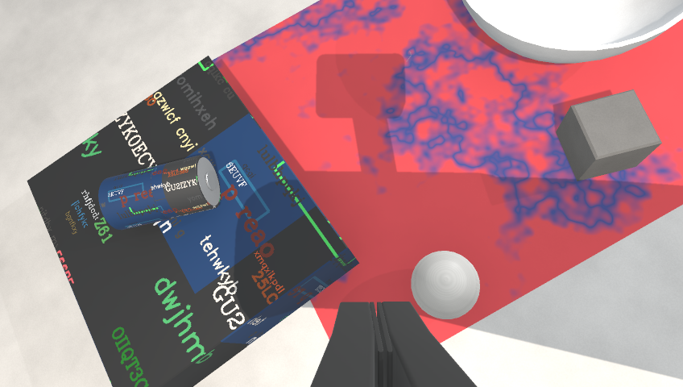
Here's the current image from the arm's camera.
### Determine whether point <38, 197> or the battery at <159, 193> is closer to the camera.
the battery at <159, 193>

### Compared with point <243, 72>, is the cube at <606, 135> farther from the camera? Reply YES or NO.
NO

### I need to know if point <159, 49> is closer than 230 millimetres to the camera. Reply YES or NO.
NO

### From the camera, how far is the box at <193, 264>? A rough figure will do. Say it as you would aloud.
two hundred seventy-one millimetres

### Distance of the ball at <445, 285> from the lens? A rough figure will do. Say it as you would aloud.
two hundred forty-seven millimetres

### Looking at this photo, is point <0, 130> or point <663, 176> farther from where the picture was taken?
point <0, 130>

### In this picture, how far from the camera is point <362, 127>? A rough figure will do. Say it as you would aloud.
three hundred thirty-four millimetres

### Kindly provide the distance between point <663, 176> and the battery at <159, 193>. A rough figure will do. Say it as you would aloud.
three hundred nine millimetres

